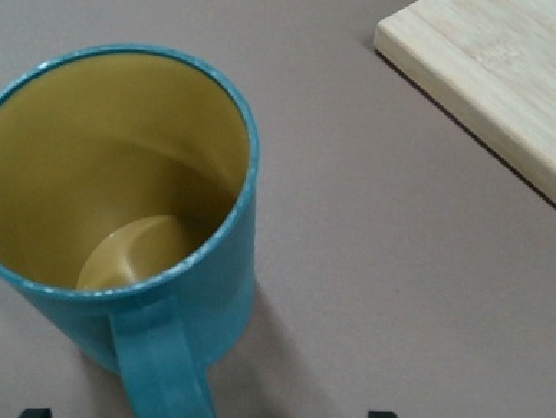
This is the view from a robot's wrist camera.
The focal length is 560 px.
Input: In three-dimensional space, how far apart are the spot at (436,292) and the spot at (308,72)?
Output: about 13.5 cm
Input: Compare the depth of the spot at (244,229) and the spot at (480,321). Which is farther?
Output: the spot at (480,321)
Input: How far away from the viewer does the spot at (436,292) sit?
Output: about 23.3 cm
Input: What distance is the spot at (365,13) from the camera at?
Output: about 32.4 cm
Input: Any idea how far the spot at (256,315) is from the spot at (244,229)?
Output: about 8.3 cm
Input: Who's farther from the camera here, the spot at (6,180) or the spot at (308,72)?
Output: the spot at (308,72)
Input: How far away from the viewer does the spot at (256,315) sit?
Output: about 22.6 cm
